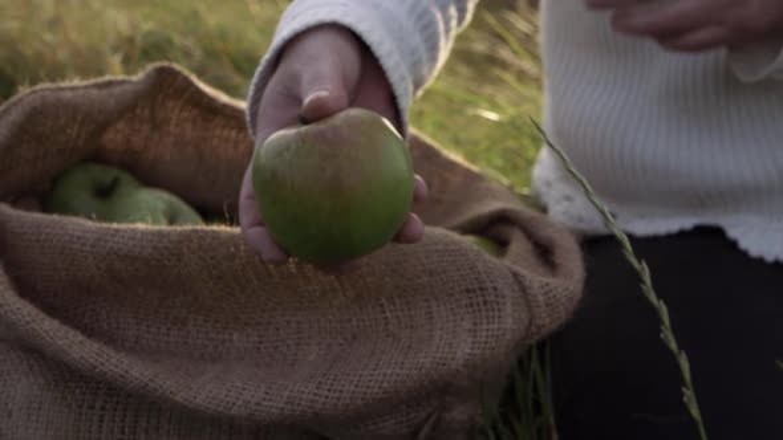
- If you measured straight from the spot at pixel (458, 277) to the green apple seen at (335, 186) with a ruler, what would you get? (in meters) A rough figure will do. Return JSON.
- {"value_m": 0.13}
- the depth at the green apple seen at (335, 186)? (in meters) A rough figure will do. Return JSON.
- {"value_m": 0.75}
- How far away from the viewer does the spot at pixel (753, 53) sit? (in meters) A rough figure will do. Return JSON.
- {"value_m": 0.85}
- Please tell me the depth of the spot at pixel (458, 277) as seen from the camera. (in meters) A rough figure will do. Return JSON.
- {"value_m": 0.84}
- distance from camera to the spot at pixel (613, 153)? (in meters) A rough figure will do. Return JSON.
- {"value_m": 0.95}
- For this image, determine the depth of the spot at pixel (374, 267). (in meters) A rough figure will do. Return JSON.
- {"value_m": 0.84}
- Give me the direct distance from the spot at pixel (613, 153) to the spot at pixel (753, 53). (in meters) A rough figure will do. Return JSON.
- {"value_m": 0.13}
